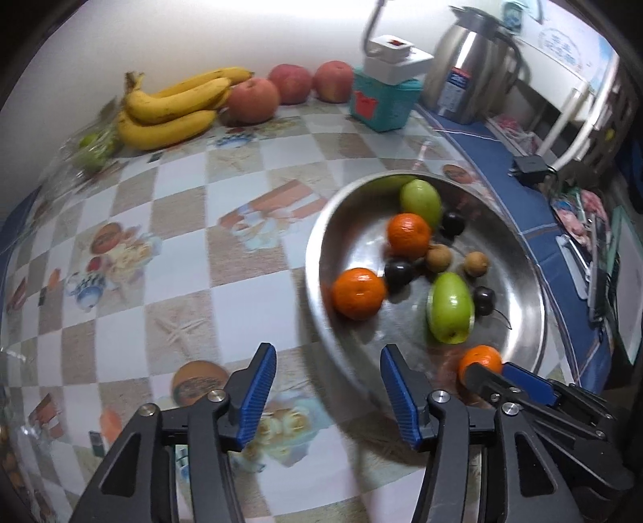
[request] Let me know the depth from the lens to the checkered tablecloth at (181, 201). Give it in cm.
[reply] Approx. 21.5 centimeters
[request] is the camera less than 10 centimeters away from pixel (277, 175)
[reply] Nope
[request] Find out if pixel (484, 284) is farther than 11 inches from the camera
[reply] Nope
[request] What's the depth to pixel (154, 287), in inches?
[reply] Approx. 7.0 inches
